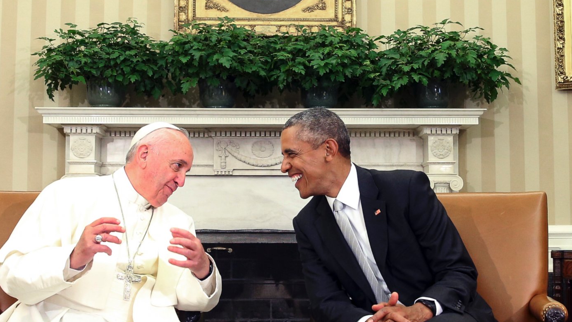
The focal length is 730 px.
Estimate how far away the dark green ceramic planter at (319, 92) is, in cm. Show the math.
Endpoints: (304, 94), (338, 94)
Actual span ≈ 21.1 cm
Span in pixels = 338 - 304 = 34 px
Depth = focal length * actual span / span in pixels = 730 * 21.1 / 34 = 453.0 cm
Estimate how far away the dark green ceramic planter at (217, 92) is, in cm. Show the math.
Endpoints: (199, 94), (236, 94)
Actual span ≈ 22.1 cm
Span in pixels = 236 - 199 = 37 px
Depth = focal length * actual span / span in pixels = 730 * 22.1 / 37 = 436.0 cm
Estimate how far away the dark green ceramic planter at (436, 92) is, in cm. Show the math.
Endpoints: (412, 94), (468, 94)
Actual span ≈ 33.9 cm
Span in pixels = 468 - 412 = 56 px
Depth = focal length * actual span / span in pixels = 730 * 33.9 / 56 = 441.9 cm
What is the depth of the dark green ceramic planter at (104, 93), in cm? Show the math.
Endpoints: (85, 93), (126, 93)
Actual span ≈ 25.0 cm
Span in pixels = 126 - 85 = 41 px
Depth = focal length * actual span / span in pixels = 730 * 25.0 / 41 = 445.1 cm
